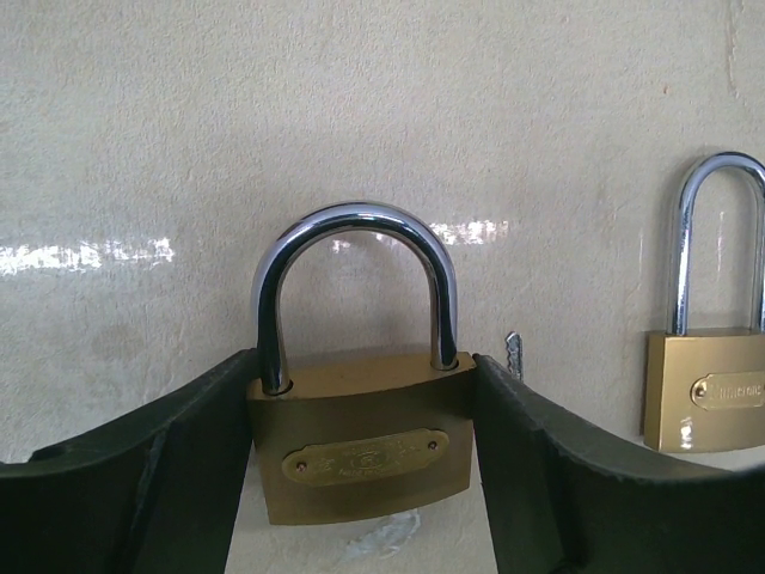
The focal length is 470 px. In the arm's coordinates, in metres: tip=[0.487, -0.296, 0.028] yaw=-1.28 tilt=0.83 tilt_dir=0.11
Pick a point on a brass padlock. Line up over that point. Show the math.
Brass padlock: pixel (705, 373)
Where the gripper would land: (364, 367)
Error right in the picture ≈ 0.129 m
Error up in the picture ≈ -0.006 m
Picture right, in the arm's axes = (cos(yaw), sin(yaw)) = (cos(-1.28), sin(-1.28)) = (0.287, -0.958)
Picture up, in the arm's axes = (-sin(yaw), cos(yaw)) = (0.958, 0.287)
Move = error right × picture right + error up × picture up = 0.129 × (0.287, -0.958) + (-0.006) × (0.958, 0.287) = (0.031, -0.125) m
Target = tip + move = (0.487, -0.296) + (0.031, -0.125) = (0.518, -0.421) m
Length of the move = √(0.031² + (-0.125)²) = 0.129 m
Lined up already (within 0.02 m)? 0.129 ≥ 0.02, so no
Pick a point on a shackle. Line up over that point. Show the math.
Shackle: pixel (367, 215)
Where the gripper would land: (364, 367)
Error right in the picture ≈ -0.005 m
Error up in the picture ≈ 0.044 m
Picture right, in the arm's axes = (cos(yaw), sin(yaw)) = (cos(-1.28), sin(-1.28)) = (0.287, -0.958)
Picture up, in the arm's axes = (-sin(yaw), cos(yaw)) = (0.958, 0.287)
Move = error right × picture right + error up × picture up = -0.005 × (0.287, -0.958) + 0.044 × (0.958, 0.287) = (0.041, 0.017) m
Target = tip + move = (0.487, -0.296) + (0.041, 0.017) = (0.528, -0.279) m
Length of the move = √(0.041² + 0.017²) = 0.044 m
Lined up already (within 0.02 m)? 0.044 ≥ 0.02, so no
